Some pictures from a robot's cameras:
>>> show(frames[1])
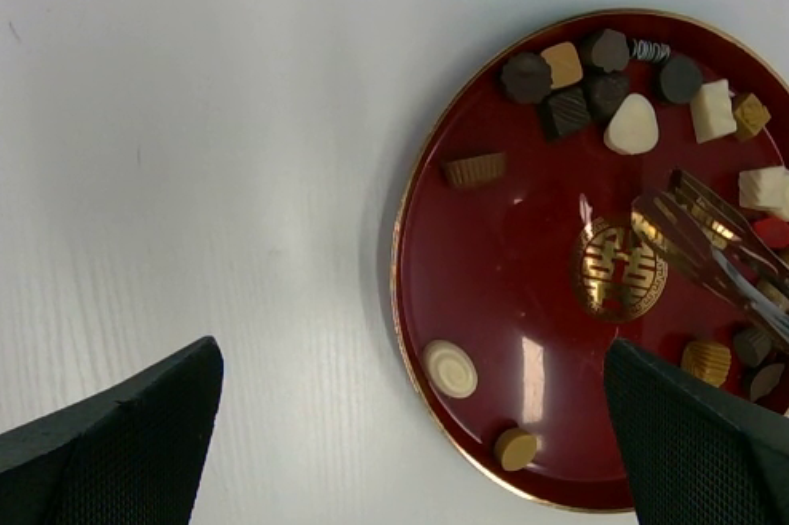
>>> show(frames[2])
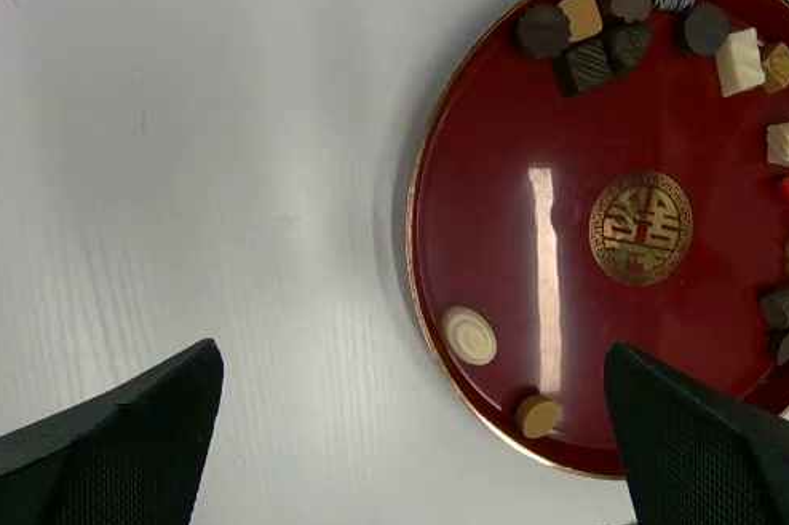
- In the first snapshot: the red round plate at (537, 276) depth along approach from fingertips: 16.2 cm
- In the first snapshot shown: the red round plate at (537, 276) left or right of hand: right
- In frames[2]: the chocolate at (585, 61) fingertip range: 25.4 cm
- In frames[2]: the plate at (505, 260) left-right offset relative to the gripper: 5.0 cm right
